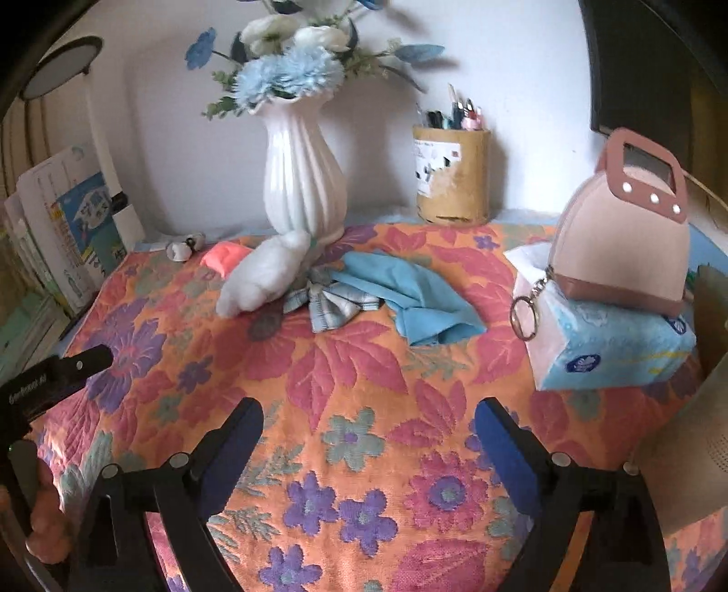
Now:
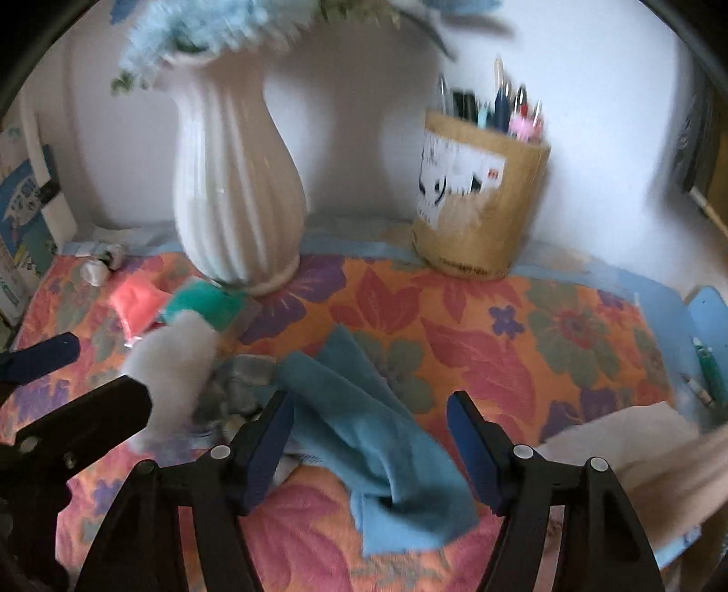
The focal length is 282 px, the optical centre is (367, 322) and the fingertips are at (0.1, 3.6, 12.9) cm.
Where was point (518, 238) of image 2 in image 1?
[485, 194]
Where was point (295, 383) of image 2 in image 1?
[353, 263]
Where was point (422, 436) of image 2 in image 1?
[436, 275]
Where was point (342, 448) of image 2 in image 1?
[386, 288]
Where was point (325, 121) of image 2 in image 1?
[349, 145]
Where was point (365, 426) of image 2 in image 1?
[399, 268]
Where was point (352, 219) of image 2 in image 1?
[377, 207]
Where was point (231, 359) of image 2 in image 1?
[310, 269]
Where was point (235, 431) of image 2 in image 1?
[317, 291]
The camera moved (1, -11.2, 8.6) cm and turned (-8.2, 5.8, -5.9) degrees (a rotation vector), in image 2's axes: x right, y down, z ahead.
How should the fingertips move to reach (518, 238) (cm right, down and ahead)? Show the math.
Same point in image 1: (485, 194)
Lens distortion: too large to triangulate
Depth ≈ 19.1 cm
Right of the camera ≈ 11.8 cm
Down from the camera ≈ -6.6 cm
From the fingertips = (right, down, depth) - fingertips = (11.8, -6.6, 19.1) - (0.1, 3.6, 12.9) = (11.7, -10.2, 6.2) cm
Between the fingers? no
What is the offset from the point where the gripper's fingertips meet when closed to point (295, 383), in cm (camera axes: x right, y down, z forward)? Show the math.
Same point in image 1: (353, 263)
Lens distortion: small
Without the rotation = (353, 263) rotated by (8.2, -5.8, 5.9) degrees = (332, 216)
Disparity in y = 216 - 383 = -167 px
Pixels from centre = 216 - 322 = -106 px
Depth = (focal length × move down - pixels from centre × move ahead) / disparity = (282 × (-11.2) - (-106) × 8.6) / (-167) = (-3158.4 - (-911.6)) / (-167) = -2246.8 / (-167) = 13.5 cm
Right of the camera ≈ -3.6 cm
Down from the camera ≈ 3.0 cm
From the fingertips = (right, down, depth) - fingertips = (-3.6, 3.0, 13.5) - (0.1, 3.6, 12.9) = (-3.7, -0.6, 0.6) cm
Between the fingers? maybe
